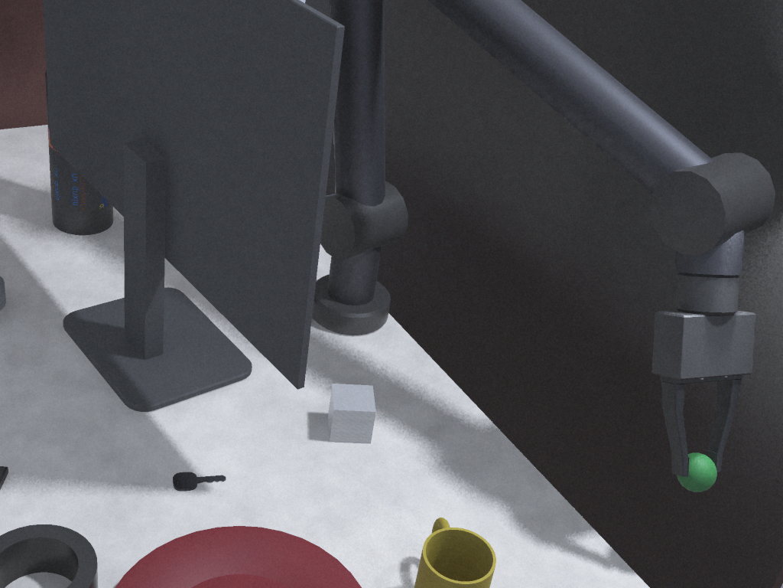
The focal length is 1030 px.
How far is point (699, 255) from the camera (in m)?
1.013
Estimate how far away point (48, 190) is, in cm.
161.4
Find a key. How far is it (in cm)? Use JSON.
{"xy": [192, 481], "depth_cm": 112.2}
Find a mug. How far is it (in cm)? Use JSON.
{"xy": [455, 559], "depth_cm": 103.0}
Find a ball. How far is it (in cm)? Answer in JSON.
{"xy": [699, 473], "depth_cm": 104.0}
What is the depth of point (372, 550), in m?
1.078
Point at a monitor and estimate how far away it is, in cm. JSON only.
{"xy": [198, 178], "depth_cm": 110.1}
